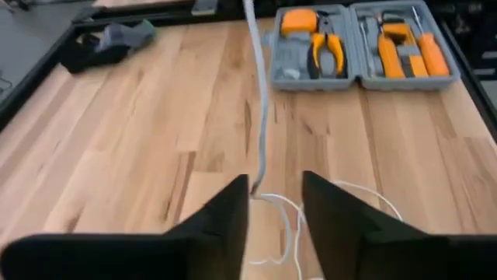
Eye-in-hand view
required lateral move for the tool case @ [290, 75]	right
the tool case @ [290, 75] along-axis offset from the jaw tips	0.30 m
